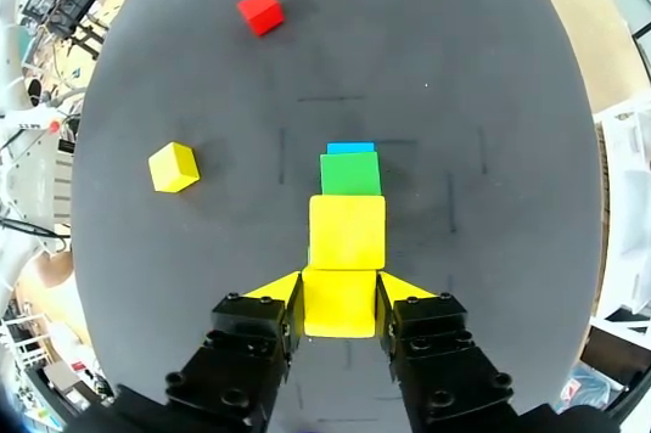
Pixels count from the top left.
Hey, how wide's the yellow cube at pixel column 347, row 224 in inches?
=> 1.2 inches
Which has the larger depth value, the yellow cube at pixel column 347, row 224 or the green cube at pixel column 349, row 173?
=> the green cube
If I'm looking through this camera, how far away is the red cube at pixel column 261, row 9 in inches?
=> 7.0 inches
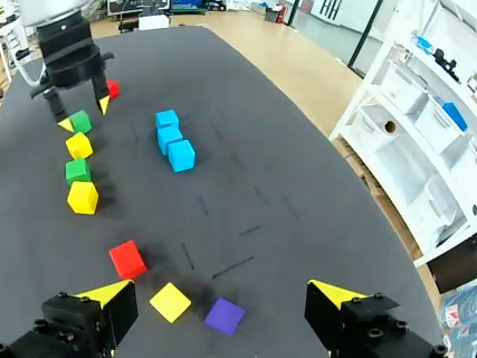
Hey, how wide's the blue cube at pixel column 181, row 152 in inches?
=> 1.4 inches
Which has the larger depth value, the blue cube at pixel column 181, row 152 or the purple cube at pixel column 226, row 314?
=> the blue cube
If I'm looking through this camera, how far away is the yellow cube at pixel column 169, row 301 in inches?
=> 8.3 inches
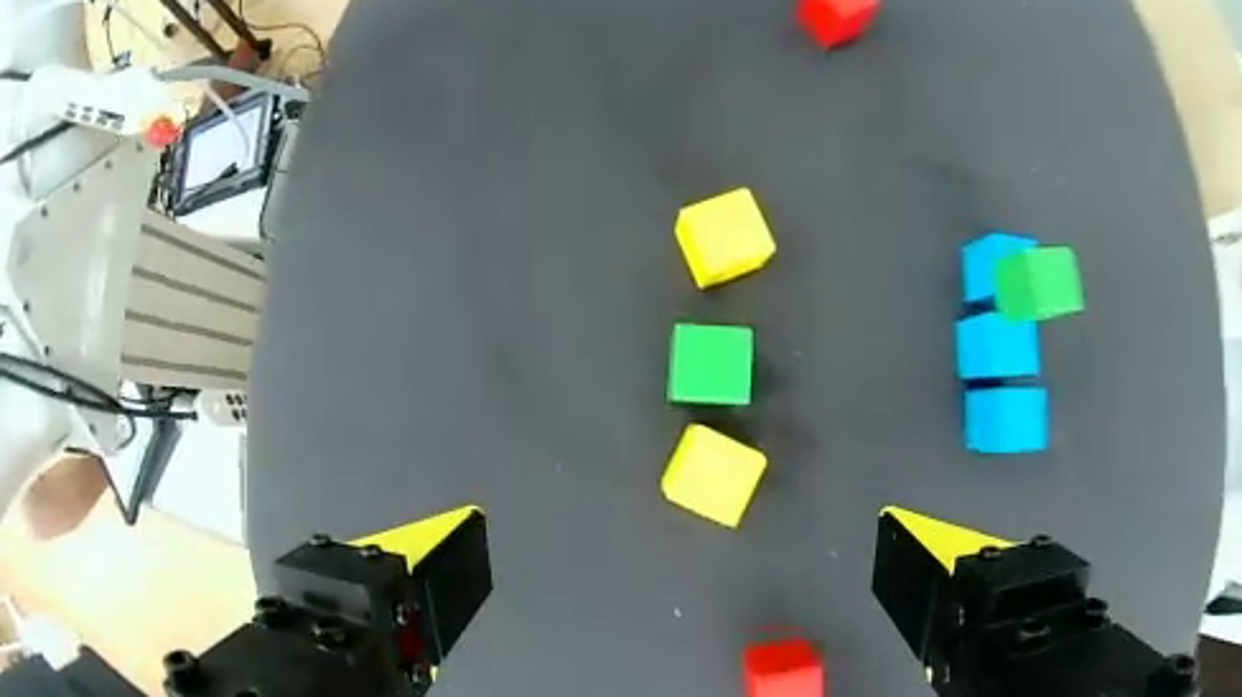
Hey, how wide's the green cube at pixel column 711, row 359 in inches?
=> 1.2 inches
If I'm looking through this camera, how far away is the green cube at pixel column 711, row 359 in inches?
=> 8.0 inches
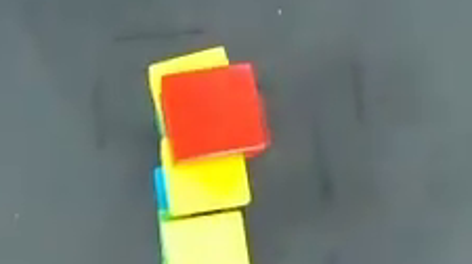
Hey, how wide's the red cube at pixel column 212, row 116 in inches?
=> 1.2 inches
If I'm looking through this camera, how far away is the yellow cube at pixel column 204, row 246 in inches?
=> 6.5 inches
